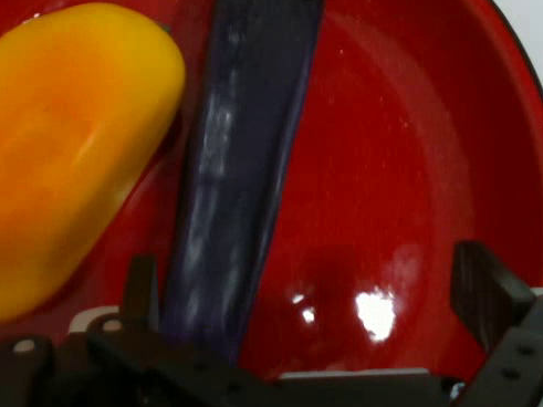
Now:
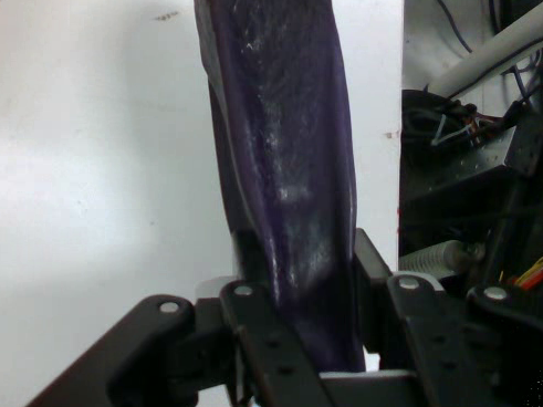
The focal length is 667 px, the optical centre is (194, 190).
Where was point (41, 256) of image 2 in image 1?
out of view
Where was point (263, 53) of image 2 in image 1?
moved
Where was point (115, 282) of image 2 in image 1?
out of view
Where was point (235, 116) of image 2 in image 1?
moved
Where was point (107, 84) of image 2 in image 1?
out of view
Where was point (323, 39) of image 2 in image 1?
moved
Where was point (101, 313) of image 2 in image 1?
out of view
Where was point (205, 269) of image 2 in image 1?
out of view
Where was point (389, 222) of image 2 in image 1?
out of view
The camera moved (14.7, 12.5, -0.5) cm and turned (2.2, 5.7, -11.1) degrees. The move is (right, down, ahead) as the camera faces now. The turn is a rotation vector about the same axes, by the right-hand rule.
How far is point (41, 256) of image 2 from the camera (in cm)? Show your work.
Match in image 1: out of view, so can't triangulate
Depth ≈ 23.0 cm
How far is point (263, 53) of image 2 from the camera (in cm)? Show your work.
Match in image 1: it moved, so can't triangulate
Depth ≈ 16.6 cm
